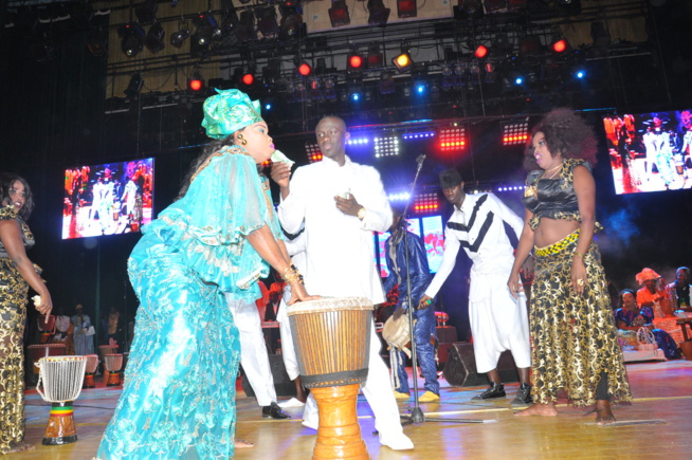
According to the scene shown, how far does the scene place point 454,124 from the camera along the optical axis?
1250cm

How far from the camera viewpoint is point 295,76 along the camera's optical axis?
40.1ft

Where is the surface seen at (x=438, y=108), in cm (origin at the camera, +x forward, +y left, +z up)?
(1296, -227, 298)

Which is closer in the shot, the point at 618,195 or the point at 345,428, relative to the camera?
the point at 345,428

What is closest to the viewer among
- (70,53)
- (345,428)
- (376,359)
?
(345,428)

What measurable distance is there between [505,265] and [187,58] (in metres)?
11.0

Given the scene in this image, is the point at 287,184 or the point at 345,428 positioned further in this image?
the point at 287,184

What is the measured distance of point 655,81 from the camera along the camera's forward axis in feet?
41.8

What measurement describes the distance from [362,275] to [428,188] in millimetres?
10881

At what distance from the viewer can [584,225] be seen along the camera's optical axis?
12.3 ft

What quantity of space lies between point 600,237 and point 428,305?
10400mm

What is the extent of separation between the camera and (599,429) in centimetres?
337

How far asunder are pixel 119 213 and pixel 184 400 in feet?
42.4

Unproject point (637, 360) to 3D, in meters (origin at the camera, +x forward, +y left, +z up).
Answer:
(9.04, -4.99, -2.23)

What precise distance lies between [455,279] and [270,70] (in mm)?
7302

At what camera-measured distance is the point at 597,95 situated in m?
12.6

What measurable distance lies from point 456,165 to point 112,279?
35.3ft

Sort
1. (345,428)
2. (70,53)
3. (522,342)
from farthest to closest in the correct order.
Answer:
1. (70,53)
2. (522,342)
3. (345,428)

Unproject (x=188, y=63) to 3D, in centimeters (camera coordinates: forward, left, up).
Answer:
(1341, 399, 422)

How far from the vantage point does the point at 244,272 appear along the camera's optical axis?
2.55 meters

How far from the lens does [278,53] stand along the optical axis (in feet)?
41.1

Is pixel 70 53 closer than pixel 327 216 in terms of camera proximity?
No

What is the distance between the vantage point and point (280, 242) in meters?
2.65
